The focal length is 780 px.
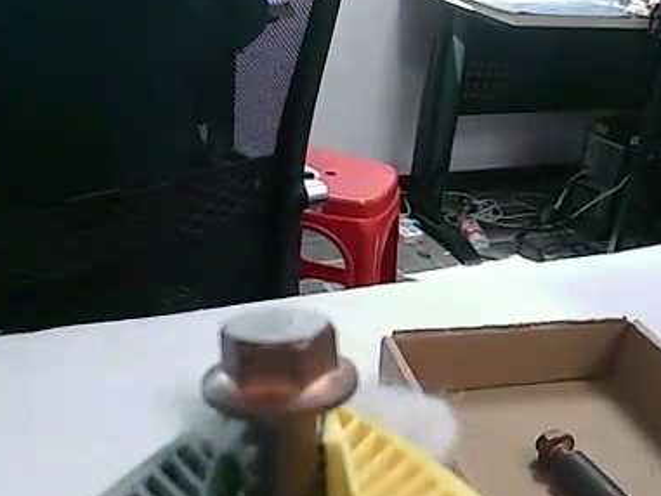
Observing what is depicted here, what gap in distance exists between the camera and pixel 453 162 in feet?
8.75

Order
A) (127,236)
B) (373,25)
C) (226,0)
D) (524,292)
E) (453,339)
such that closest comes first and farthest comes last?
(453,339) → (524,292) → (226,0) → (127,236) → (373,25)

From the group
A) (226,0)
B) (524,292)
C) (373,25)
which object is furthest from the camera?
(373,25)

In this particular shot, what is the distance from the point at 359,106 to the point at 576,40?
0.69m

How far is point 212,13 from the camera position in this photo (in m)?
0.76

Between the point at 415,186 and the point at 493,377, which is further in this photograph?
the point at 415,186

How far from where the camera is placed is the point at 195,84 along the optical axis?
80.4cm

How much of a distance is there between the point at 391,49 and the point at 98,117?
5.961 feet

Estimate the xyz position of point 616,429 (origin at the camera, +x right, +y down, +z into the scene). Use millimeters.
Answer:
(159, 101, 436)

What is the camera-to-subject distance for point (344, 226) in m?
1.63

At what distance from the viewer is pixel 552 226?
2.57 meters

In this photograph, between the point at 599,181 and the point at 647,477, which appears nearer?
the point at 647,477

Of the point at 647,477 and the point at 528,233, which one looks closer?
the point at 647,477

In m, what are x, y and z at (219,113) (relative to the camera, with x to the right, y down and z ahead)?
(-0.120, -0.146, 0.850)

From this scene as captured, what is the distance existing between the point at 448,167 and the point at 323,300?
6.484 ft

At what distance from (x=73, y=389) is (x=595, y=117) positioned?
252.0 centimetres

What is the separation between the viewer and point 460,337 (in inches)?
17.33

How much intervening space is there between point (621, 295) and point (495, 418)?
210 millimetres

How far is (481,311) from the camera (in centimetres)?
55.6

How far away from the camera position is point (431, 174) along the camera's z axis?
248.7 centimetres

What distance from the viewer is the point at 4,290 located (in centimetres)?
80.8

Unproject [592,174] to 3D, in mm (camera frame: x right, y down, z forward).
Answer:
(860, -241, 2599)

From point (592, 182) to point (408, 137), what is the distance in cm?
61.9
